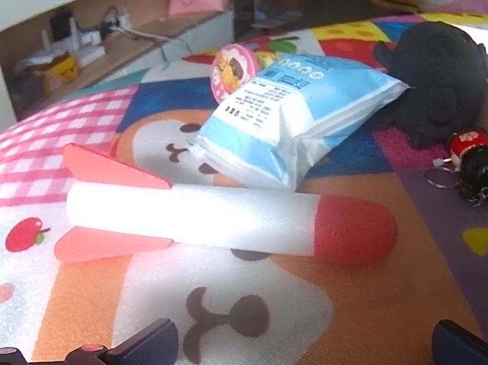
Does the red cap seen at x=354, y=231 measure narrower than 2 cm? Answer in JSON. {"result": false}
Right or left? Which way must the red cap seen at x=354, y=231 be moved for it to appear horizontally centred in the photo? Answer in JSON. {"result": "left"}
